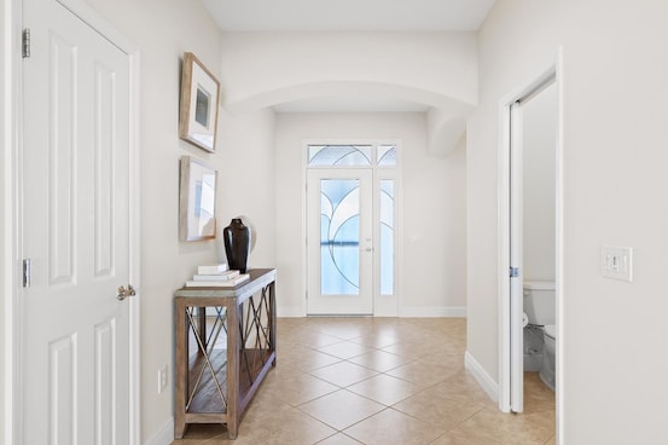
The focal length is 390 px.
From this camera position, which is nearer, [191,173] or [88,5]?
[88,5]

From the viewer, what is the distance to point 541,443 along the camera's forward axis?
6.96ft

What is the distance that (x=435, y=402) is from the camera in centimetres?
266

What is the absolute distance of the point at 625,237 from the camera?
1385 mm

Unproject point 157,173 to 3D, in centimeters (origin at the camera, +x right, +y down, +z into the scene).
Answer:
(-93, -26, 213)

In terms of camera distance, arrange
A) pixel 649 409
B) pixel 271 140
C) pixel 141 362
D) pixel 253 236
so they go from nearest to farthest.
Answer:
pixel 649 409
pixel 141 362
pixel 253 236
pixel 271 140

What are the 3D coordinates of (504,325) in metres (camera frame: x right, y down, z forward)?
(1.12, 0.68, 2.53)

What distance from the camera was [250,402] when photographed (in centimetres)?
267

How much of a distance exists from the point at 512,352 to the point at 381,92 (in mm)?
2212

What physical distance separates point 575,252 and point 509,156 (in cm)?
101

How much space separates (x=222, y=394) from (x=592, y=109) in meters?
2.37

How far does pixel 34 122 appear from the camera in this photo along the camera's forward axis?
1332 millimetres

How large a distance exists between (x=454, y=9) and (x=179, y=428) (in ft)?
10.6

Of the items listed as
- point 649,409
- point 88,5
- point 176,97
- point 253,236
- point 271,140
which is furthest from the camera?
point 271,140

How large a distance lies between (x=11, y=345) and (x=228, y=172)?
2234mm

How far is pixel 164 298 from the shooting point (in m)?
2.19

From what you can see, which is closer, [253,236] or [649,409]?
[649,409]

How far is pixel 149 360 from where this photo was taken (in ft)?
6.70

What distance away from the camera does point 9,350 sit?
1.21m

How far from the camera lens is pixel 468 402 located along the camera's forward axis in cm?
266

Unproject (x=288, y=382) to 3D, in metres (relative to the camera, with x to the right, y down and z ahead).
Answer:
(-0.35, 1.25, 3.04)

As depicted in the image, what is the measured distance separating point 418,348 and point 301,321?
174 cm

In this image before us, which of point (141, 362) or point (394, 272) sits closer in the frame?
point (141, 362)
